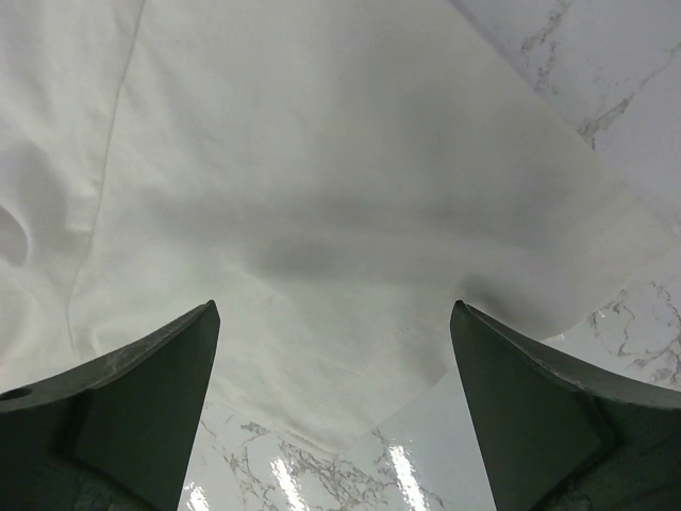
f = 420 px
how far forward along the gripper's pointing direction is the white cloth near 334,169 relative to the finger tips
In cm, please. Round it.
5
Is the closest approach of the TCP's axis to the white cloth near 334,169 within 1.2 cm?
no
